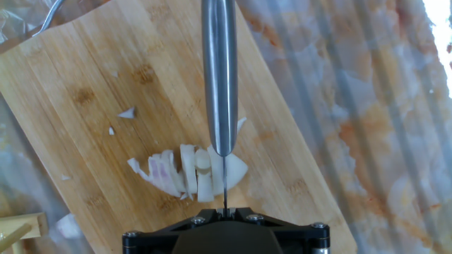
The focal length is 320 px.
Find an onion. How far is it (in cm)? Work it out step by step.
Pixel: (187, 148)
Opposite edges: (187, 144), (190, 193)
Size in pixels = √((190 - 187)² + (193 - 144)²) = 49 px
True size ≈ 4.6 cm
Distance from the camera = focal length · true size / size in pixels = 320 · 4.6 / 49 = 30.0 cm
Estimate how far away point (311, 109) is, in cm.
32.6
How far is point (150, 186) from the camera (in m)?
0.314
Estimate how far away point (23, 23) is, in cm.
30.6
